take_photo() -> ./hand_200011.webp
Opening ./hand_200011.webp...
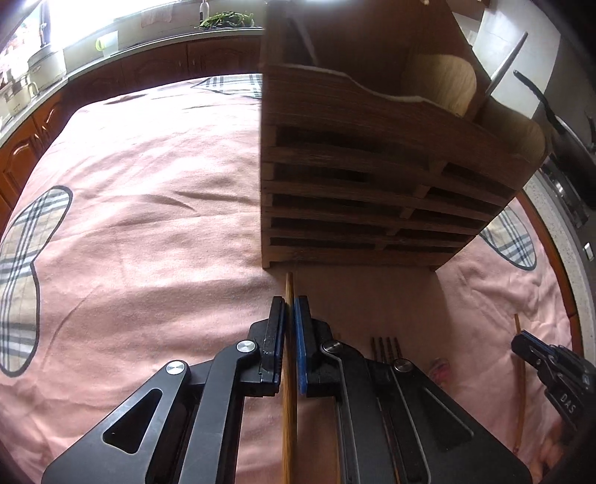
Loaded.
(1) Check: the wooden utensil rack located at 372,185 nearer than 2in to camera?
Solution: No
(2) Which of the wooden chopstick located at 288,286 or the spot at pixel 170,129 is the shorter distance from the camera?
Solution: The wooden chopstick located at 288,286 is closer to the camera.
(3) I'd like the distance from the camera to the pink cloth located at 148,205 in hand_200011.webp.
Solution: It's roughly 6.2in from the lens.
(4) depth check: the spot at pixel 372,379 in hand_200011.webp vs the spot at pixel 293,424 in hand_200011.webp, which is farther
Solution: Farther: the spot at pixel 293,424 in hand_200011.webp
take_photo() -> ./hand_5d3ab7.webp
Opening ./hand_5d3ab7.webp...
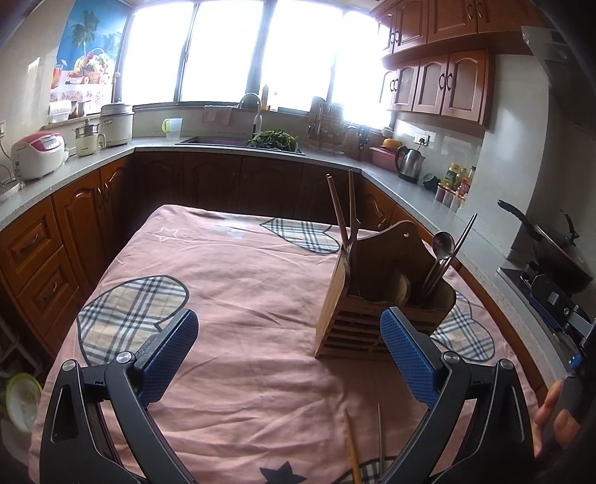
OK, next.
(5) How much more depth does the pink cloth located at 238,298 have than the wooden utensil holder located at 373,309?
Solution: I'd say 4.8in.
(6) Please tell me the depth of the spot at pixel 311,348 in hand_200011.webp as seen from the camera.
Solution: Its depth is about 3.0in.
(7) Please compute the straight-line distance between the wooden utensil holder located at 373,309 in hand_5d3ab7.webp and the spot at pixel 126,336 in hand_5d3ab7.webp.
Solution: roughly 12.1in
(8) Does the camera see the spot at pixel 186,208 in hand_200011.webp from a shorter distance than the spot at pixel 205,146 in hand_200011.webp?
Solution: Yes
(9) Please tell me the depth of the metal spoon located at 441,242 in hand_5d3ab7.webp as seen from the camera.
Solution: 9.6in.
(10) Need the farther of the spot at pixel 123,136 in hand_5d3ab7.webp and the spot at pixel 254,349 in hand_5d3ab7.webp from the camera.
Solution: That would be the spot at pixel 123,136 in hand_5d3ab7.webp.
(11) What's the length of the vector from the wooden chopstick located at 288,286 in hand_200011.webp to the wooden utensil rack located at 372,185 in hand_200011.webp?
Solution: Straight line: 2.9in.
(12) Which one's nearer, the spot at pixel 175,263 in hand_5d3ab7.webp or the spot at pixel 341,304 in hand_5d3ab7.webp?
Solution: The spot at pixel 341,304 in hand_5d3ab7.webp is in front.
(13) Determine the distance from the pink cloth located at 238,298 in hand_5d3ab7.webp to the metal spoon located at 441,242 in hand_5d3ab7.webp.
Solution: approx 11.9in
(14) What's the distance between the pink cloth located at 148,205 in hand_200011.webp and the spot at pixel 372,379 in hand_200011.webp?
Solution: 7.2in
